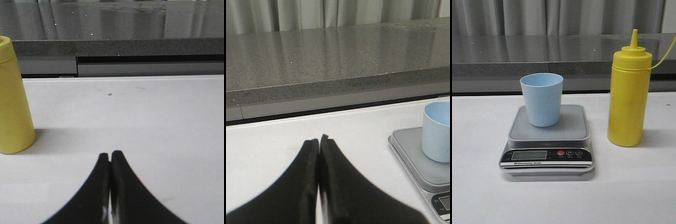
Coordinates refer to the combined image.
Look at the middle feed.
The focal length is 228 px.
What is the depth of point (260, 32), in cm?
107.8
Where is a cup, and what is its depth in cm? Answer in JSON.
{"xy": [446, 131], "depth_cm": 34.7}
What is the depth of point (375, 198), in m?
0.07
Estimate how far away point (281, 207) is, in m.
0.06
